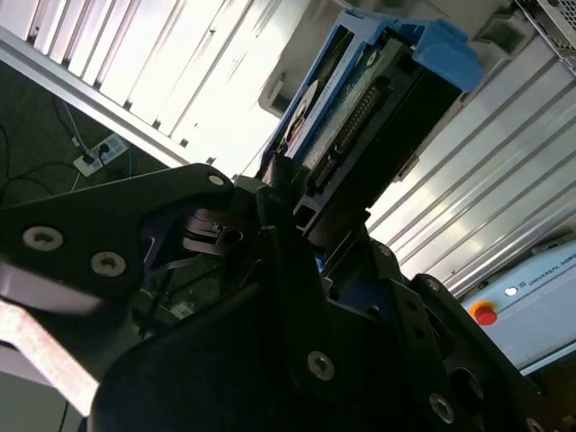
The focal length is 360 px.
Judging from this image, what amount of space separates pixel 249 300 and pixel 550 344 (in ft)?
2.291

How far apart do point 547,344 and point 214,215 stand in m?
0.691

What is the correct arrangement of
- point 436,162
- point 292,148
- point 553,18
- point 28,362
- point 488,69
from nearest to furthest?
point 28,362, point 292,148, point 553,18, point 488,69, point 436,162

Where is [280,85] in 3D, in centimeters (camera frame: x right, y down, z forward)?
(-0.7, -14.6, 40.3)

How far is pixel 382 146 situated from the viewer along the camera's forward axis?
0.375ft

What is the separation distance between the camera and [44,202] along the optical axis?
74mm

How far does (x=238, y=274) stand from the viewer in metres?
0.101

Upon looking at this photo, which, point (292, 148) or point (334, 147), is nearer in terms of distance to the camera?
point (334, 147)

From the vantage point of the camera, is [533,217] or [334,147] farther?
[533,217]

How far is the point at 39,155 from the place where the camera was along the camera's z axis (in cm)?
138.0

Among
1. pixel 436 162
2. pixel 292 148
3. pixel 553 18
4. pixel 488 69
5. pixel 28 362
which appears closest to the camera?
pixel 28 362

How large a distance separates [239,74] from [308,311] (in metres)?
0.390

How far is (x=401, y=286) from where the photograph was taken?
0.330 feet

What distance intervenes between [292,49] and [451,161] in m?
0.245

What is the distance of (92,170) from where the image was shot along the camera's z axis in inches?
54.75

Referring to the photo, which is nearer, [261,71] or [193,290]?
[261,71]

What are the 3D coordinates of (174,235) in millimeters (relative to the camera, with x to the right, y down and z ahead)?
(-32, 6, 102)

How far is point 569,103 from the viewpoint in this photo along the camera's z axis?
41.5 cm

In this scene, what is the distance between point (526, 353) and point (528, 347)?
0.045ft

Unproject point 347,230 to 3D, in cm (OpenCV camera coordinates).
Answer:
(2.3, 0.6, 13.2)

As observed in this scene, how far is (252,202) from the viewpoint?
0.117 meters

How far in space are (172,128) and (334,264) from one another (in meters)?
0.378

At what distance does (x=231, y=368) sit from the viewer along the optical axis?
6.4cm
